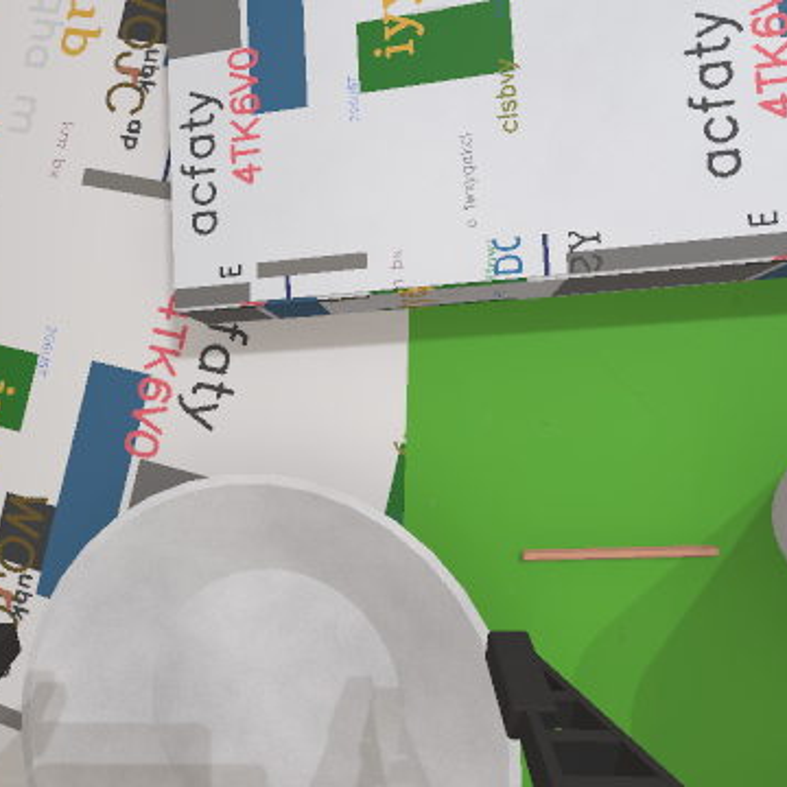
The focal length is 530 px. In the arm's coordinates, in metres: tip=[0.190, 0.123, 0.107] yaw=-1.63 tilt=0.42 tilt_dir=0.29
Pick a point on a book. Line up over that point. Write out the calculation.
Book: pixel (593, 145)
Where the gripper would land: (325, 553)
Gap right in the image ≈ 0.076 m
Gap up in the image ≈ 0.118 m
Image right, in the arm's axes = (cos(yaw), sin(yaw)) = (cos(-1.63), sin(-1.63)) = (-0.059, -0.998)
Image up, in the arm's axes = (-sin(yaw), cos(yaw)) = (0.998, -0.059)
Move = gap right × image right + gap up × image up = 0.076 × (-0.059, -0.998) + 0.118 × (0.998, -0.059) = (0.113, -0.083) m
Goal = tip + move = (0.190, 0.123) + (0.113, -0.083) = (0.303, 0.040) m
Distance to move = √(0.113² + (-0.083)²) = 0.140 m
Lined up before moving (within 0.02 m)? 0.140 ≥ 0.02, so no
